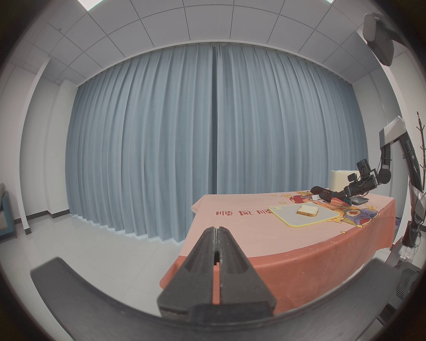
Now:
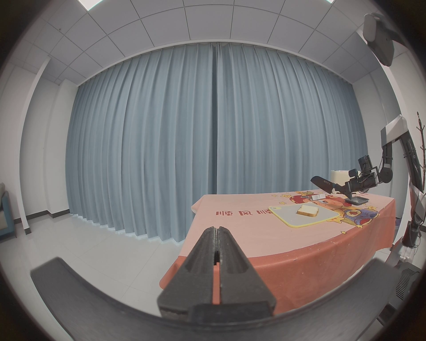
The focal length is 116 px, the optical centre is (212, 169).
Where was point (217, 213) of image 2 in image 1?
[218, 213]
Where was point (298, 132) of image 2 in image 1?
[298, 132]
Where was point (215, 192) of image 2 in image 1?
[215, 192]
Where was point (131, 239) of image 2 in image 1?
[131, 239]
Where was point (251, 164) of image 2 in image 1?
[251, 164]
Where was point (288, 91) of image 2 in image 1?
[288, 91]
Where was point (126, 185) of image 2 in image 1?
[126, 185]
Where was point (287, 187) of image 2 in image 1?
[287, 187]
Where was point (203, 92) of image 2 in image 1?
[203, 92]
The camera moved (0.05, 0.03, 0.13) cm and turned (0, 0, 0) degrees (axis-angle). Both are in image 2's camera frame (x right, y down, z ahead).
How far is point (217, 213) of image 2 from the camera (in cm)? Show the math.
In image 1: (218, 213)
Lens distortion: small
With the camera's turn undone = (218, 213) rotated by (0, 0, 0) degrees = (218, 213)
Parallax in x = 218 − 217 = 1 px, too small to triangulate
Depth ≈ 44.0 cm
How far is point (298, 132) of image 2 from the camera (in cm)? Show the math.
In image 1: (298, 132)
Lens distortion: too large to triangulate
Depth ≈ 118.0 cm
